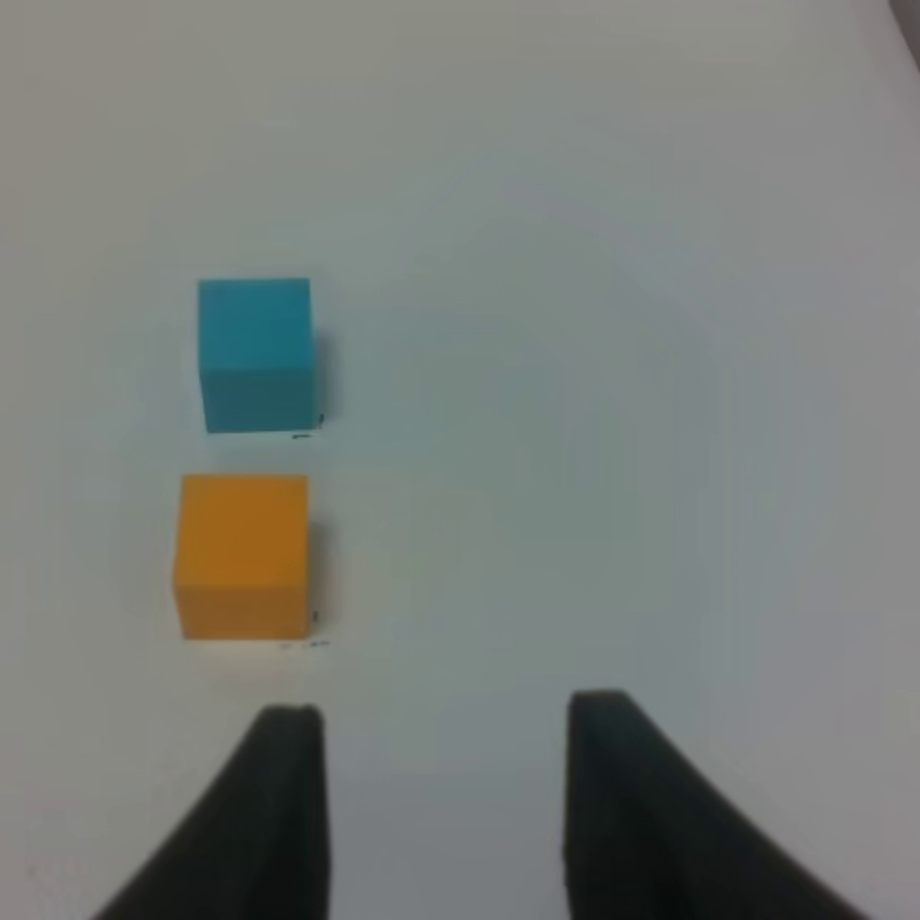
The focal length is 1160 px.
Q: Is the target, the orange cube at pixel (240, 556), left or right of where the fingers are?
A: left
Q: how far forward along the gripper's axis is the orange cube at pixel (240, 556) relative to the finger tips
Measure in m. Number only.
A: 0.224
